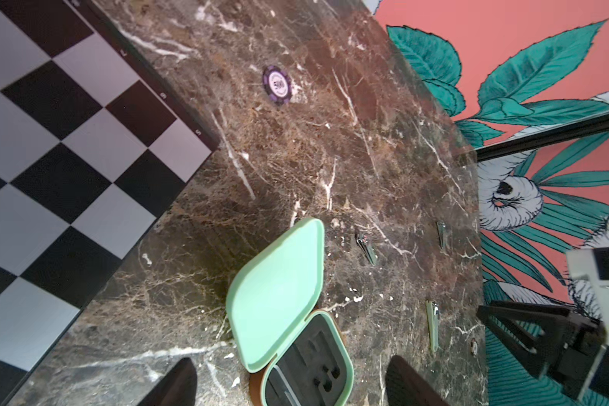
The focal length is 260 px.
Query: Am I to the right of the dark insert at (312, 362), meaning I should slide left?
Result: nope
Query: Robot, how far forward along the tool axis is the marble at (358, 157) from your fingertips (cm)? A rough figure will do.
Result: about 32 centimetres
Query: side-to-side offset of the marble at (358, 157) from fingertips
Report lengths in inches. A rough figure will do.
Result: right 4 inches
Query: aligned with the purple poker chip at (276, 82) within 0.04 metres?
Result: nope
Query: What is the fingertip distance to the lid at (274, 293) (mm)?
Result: about 106 millimetres
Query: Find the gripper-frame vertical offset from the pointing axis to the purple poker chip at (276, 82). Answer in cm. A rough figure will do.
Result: up 9 centimetres
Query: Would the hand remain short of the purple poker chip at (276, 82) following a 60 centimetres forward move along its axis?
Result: nope
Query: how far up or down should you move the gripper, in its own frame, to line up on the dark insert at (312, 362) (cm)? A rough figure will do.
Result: down 15 centimetres
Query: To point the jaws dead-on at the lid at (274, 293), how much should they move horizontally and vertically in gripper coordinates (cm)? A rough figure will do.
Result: left 1 centimetre, down 5 centimetres
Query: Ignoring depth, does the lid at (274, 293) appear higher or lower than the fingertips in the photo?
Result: higher
